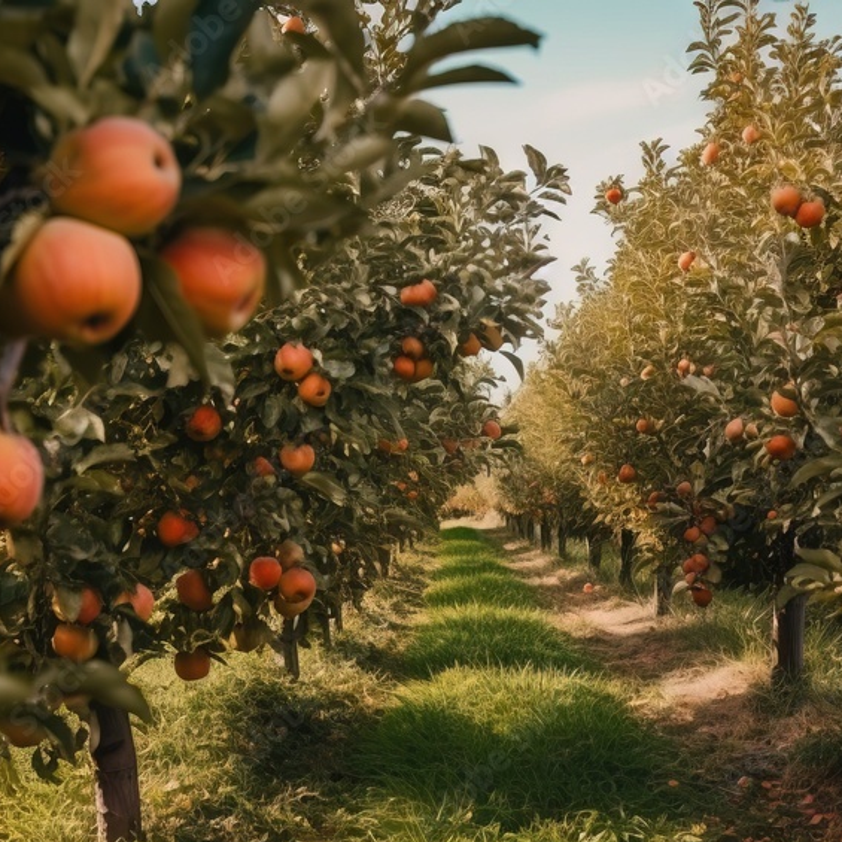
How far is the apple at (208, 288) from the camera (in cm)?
95.2
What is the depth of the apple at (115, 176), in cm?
85.4
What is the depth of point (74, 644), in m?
3.19
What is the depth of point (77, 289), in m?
0.85
